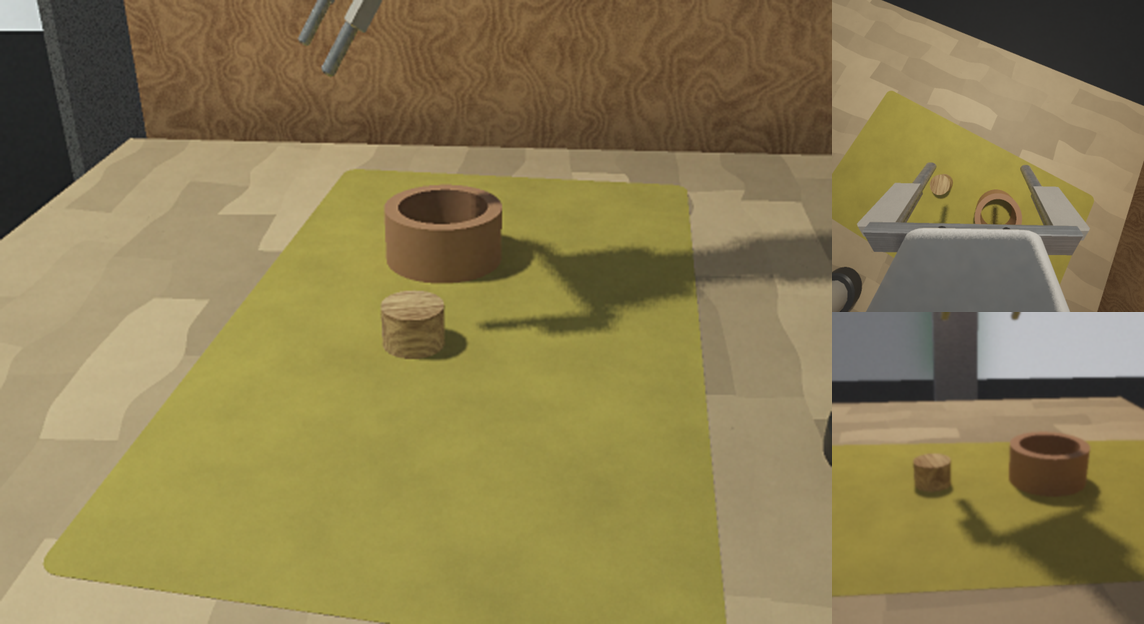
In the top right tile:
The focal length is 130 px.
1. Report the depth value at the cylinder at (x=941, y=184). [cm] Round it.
Maybe 30 centimeters.
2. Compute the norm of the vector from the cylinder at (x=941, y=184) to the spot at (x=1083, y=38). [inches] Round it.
About 73 inches apart.
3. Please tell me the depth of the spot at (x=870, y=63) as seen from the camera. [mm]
Close to 350 millimeters.
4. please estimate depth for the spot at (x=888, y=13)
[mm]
Depth: 364 millimeters.
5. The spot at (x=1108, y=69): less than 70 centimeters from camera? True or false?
false
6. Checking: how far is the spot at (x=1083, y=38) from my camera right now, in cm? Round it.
125 centimeters from the camera.
